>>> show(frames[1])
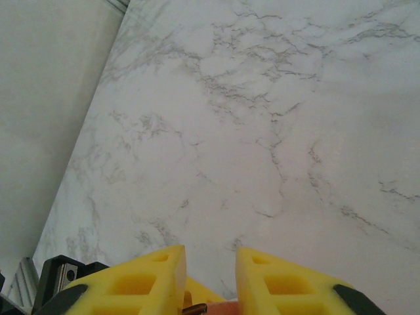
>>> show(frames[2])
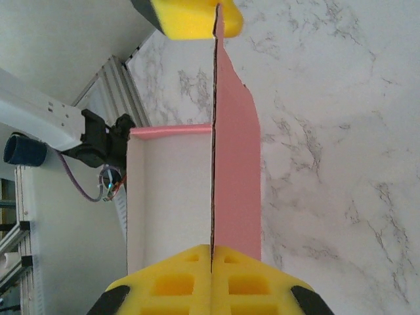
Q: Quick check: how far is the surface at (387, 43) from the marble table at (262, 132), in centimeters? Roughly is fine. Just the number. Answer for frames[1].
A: 12
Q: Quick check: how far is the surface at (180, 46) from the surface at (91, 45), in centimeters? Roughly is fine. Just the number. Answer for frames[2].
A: 27
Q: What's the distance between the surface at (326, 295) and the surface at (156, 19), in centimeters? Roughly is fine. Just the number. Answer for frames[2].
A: 34
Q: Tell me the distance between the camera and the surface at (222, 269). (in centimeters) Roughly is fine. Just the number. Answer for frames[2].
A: 7
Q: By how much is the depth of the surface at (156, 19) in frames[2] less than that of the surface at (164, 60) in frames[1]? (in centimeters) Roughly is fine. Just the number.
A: 31
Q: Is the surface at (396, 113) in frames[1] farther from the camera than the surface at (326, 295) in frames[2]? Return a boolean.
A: False
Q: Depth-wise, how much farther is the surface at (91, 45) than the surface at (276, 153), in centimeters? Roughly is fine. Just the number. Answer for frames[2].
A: 27
